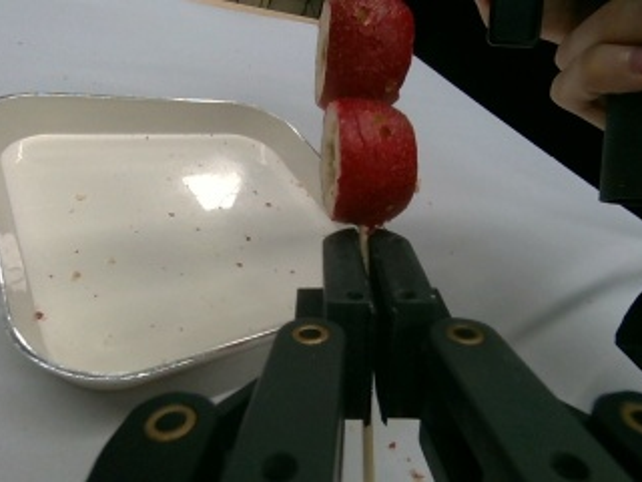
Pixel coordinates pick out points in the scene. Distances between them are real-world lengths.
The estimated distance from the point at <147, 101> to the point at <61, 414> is six inches.
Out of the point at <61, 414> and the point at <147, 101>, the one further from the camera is the point at <147, 101>.
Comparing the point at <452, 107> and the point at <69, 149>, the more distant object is the point at <452, 107>.
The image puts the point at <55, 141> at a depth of eight inches.
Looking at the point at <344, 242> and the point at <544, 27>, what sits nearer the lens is the point at <344, 242>.
